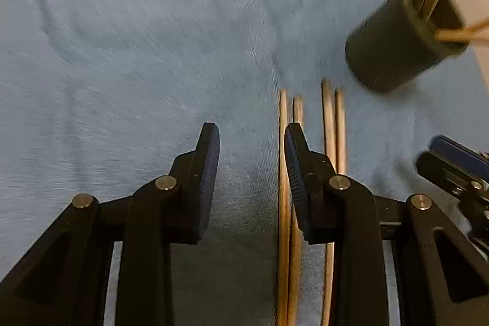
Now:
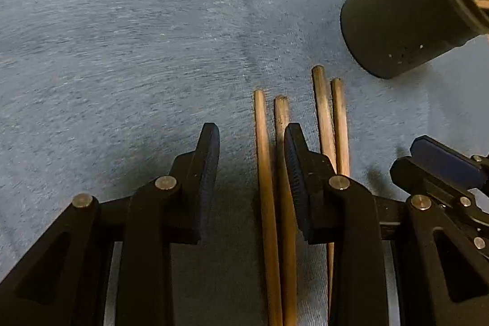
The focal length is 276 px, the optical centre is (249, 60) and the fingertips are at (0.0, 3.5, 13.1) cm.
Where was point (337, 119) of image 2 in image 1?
[338, 123]
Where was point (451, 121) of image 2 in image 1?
[435, 130]
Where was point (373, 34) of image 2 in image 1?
[368, 58]
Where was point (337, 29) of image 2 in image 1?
[342, 54]
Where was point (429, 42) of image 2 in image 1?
[407, 64]
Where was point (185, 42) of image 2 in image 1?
[233, 54]
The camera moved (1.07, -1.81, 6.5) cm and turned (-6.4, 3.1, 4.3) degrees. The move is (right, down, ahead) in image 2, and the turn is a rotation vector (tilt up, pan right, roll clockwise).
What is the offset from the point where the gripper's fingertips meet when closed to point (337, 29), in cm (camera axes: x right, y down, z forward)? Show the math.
In image 1: (342, 54)
Lens distortion: too large to triangulate
Depth by eye ≈ 19.4 cm
Right of the camera ≈ 6.5 cm
Down from the camera ≈ -2.3 cm
Offset = (right, down, depth) − fingertips = (6.5, -2.3, 19.4) − (0.0, 3.5, 13.1) = (6.5, -5.8, 6.3) cm
Would closing now pinch that exact spot? no
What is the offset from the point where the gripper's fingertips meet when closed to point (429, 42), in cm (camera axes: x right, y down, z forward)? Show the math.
In image 1: (407, 64)
Lens distortion: large, but it mostly cancels out here
With the camera's turn undone = (407, 64) rotated by (6.4, -3.1, -4.3) degrees = (387, 22)
Parallax in x = 387 − 429 = -42 px
Pixels from centre = 387 − 249 = 138 px
Depth = (focal length × move right − pixels from centre × move ahead) ÷ parallax = (276 × 1.07 − 138 × 6.5) ÷ (-42) = (295.32 − 897) ÷ (-42) = -601.68 ÷ (-42) = 14.3 cm
Right of the camera ≈ 11.0 cm
Down from the camera ≈ -1.1 cm
Offset = (right, down, depth) − fingertips = (11.0, -1.1, 14.3) − (0.0, 3.5, 13.1) = (11.0, -4.6, 1.2) cm
Would closing now pinch that exact spot? no
